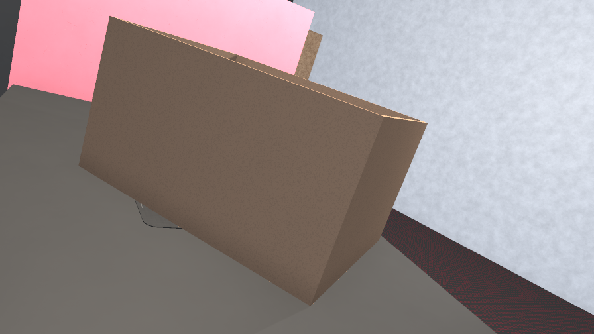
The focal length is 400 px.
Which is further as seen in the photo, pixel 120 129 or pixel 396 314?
pixel 120 129

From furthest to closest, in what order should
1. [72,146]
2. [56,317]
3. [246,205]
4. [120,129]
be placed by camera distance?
[72,146], [120,129], [246,205], [56,317]

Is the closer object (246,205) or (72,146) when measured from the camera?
(246,205)

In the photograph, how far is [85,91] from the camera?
97.4cm

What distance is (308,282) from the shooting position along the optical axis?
44.0 cm

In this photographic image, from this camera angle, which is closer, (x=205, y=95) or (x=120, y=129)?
(x=205, y=95)

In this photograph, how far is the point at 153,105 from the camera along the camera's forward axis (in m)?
0.518

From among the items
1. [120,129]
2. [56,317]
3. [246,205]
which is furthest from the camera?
[120,129]

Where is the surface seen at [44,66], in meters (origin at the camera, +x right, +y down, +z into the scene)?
(-0.580, -0.231, 0.921)

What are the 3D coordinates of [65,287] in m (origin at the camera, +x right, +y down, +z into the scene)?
(-0.200, 0.104, 0.345)

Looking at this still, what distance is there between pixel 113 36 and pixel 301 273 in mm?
399

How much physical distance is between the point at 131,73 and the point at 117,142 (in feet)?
0.317

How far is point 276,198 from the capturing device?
1.473 ft

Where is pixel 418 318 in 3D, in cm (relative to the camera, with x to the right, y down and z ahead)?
(15.1, 18.7, 49.6)

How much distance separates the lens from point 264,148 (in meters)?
0.451

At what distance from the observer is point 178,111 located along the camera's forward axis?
1.643 ft

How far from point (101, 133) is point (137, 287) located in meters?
0.278

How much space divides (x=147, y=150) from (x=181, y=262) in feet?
0.555

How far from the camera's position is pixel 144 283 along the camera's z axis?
38.5 centimetres

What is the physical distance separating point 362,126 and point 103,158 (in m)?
0.379

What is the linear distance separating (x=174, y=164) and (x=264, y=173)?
134mm

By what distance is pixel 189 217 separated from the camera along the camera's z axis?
506 millimetres

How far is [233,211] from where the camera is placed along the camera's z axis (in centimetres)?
47.6
